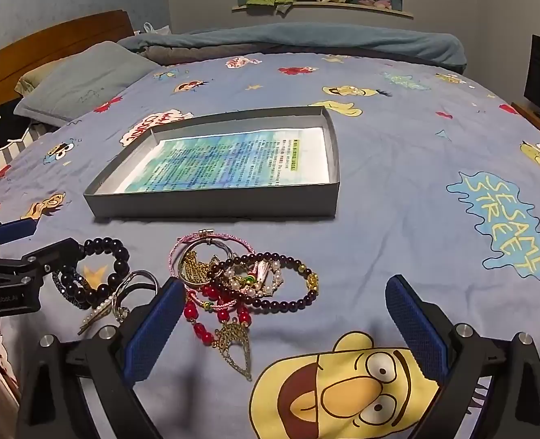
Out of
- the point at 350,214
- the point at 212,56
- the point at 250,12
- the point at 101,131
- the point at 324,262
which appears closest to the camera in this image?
the point at 324,262

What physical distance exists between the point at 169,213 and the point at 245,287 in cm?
12.3

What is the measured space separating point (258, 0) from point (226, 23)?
15.13 inches

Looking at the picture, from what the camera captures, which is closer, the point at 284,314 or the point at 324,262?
the point at 284,314

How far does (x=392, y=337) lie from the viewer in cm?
12.8

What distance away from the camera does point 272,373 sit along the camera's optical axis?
126 mm

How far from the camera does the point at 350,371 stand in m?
0.119

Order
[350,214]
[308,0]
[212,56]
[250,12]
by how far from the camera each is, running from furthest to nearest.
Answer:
[250,12]
[308,0]
[212,56]
[350,214]

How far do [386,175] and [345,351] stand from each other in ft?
0.639

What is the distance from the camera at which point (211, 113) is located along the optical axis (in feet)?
1.503

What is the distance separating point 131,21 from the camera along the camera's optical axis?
4.081 feet

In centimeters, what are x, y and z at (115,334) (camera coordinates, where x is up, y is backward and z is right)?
(-3.7, -6.2, -4.9)

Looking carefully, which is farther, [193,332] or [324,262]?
[324,262]

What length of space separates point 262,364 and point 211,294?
0.061 meters

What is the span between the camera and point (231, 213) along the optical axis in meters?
0.228

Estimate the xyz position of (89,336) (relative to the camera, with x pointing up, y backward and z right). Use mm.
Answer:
(-101, -156, -157)

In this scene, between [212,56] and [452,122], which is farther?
[212,56]

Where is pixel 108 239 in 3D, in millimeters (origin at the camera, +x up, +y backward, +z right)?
(-22, -219, -167)

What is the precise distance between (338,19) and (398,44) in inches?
48.34

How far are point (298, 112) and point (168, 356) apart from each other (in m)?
0.334

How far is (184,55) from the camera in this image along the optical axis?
100.4 cm

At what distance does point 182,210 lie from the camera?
0.232 m

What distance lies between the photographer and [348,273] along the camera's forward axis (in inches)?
6.73
